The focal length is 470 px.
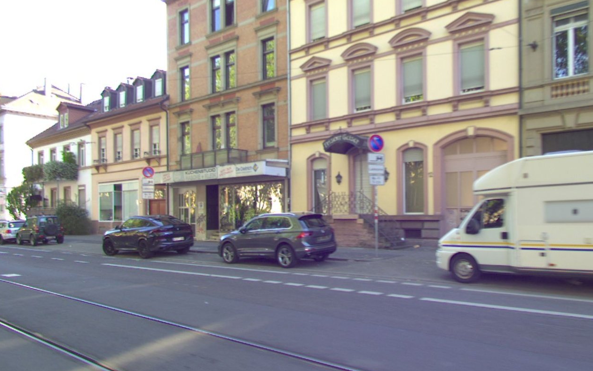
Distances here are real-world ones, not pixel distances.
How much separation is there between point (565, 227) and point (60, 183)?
38.9 m

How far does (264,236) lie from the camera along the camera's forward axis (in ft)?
49.1

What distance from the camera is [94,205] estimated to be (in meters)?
36.6

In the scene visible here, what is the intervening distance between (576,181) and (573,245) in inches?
48.0

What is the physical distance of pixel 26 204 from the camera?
137ft

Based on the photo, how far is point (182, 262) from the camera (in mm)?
17968

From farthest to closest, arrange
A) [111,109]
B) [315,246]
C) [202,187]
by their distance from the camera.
[111,109] > [202,187] > [315,246]

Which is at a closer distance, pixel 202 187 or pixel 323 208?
pixel 323 208

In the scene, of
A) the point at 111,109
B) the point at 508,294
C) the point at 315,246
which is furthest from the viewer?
the point at 111,109

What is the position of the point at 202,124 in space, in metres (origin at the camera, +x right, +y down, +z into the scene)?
(-5.32, -3.41, 27.73)

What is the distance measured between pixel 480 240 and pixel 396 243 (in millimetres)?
7089

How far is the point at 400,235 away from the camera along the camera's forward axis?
60.2 feet

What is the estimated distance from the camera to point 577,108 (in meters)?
14.1

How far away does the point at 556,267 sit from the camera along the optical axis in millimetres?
8904

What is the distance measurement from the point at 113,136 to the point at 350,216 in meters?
22.7

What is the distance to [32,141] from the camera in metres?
44.1

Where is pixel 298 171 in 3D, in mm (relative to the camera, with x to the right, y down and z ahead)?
(153, -662, 22526)

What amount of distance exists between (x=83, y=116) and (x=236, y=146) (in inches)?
877

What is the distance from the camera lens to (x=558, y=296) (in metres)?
8.75

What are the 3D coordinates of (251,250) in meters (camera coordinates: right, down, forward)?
(-1.45, 2.05, 15.34)

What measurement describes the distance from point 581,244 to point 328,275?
21.6ft

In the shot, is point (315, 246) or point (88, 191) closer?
point (315, 246)

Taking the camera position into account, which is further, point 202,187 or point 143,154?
point 143,154
